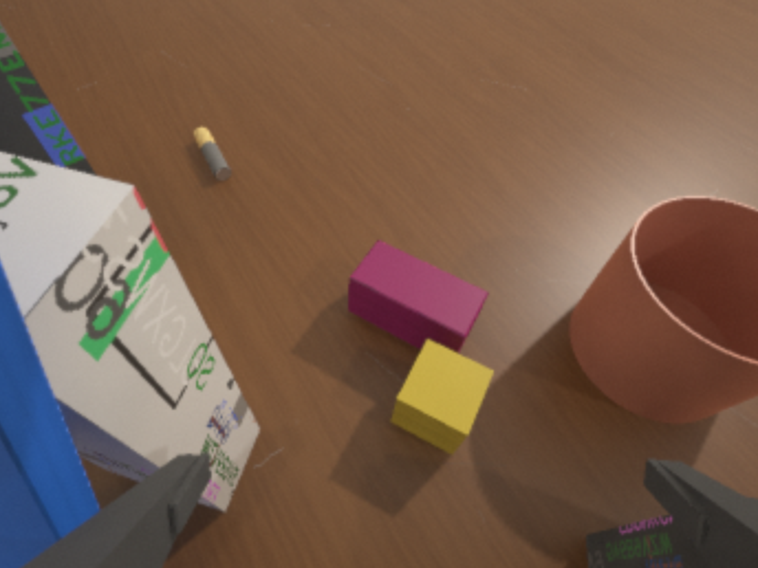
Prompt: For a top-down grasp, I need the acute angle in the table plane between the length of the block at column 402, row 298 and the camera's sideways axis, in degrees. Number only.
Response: 30

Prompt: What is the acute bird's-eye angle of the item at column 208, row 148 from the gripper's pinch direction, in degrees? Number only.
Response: 60

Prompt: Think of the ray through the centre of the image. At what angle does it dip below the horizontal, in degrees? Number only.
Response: 56

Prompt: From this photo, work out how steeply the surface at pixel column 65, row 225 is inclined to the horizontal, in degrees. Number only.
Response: 0

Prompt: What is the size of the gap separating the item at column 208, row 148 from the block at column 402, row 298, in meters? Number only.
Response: 0.12

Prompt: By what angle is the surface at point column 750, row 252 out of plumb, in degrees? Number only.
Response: 1

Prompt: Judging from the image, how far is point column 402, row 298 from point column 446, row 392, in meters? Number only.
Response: 0.05

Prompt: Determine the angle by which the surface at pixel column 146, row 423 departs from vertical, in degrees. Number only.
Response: 0

